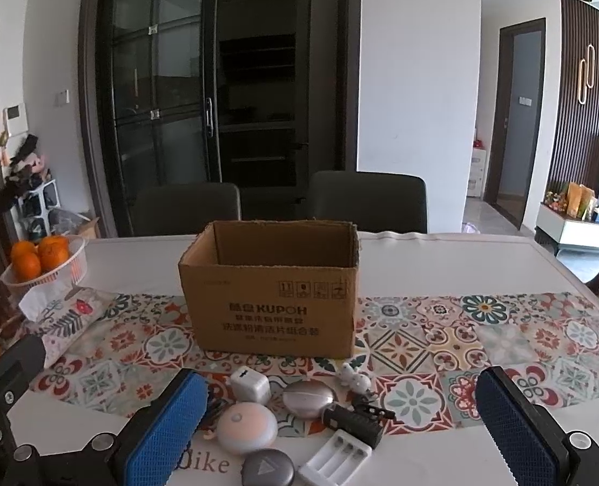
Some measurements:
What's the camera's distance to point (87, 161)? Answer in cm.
Approx. 169.5 cm
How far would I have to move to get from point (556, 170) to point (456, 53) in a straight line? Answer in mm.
Approx. 1657 mm
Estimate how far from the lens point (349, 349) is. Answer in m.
Approx. 0.442 m
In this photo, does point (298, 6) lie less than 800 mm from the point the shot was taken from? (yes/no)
No
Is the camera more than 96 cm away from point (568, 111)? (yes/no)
Yes
